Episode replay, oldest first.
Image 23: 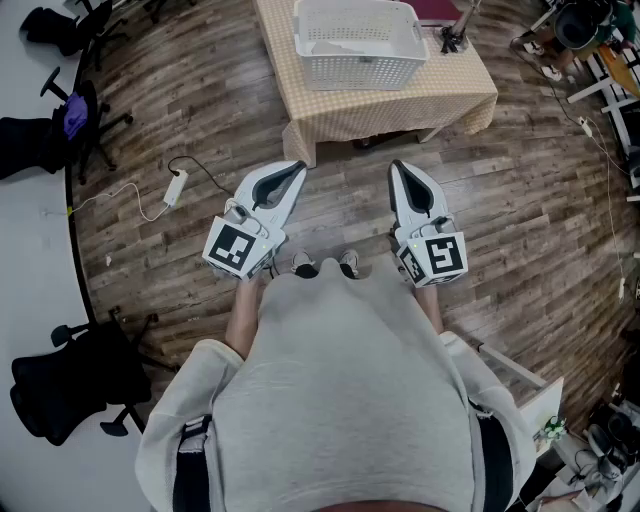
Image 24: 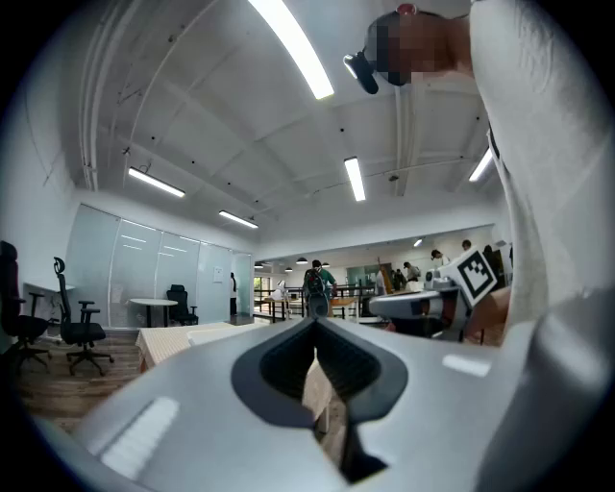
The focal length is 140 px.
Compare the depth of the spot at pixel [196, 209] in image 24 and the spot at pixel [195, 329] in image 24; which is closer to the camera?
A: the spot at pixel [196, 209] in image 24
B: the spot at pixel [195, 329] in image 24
B
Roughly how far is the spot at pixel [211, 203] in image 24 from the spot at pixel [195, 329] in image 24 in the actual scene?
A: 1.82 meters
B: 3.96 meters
B
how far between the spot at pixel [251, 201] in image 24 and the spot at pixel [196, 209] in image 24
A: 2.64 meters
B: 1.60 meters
B
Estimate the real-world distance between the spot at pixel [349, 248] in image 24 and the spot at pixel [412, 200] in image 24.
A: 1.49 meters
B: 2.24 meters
B
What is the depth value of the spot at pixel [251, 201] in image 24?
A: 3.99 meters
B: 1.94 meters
A
